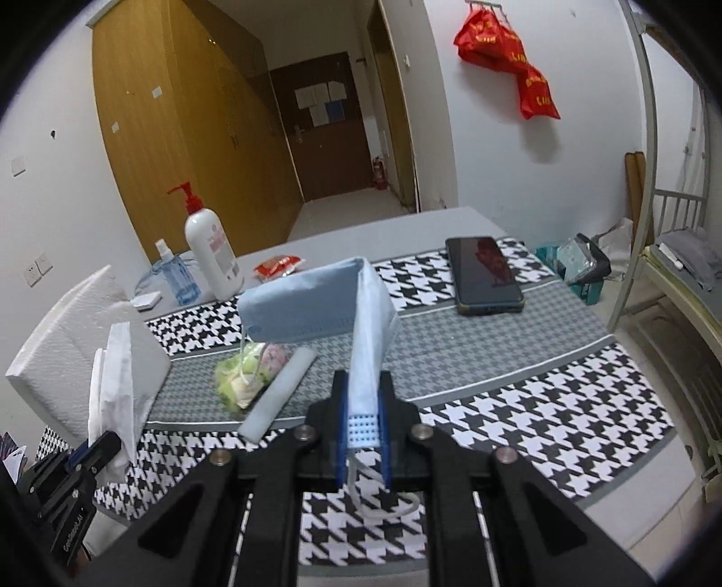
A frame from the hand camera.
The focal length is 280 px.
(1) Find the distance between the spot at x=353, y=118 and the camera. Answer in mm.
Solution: approximately 3067 millimeters
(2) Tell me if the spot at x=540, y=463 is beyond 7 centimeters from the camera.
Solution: yes
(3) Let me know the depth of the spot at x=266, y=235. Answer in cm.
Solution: approximately 211.7 centimeters
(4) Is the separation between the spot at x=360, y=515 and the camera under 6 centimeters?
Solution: no
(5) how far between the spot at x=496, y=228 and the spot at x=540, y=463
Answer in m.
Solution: approximately 0.390 meters
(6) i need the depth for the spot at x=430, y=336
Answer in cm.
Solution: approximately 26.9 centimeters
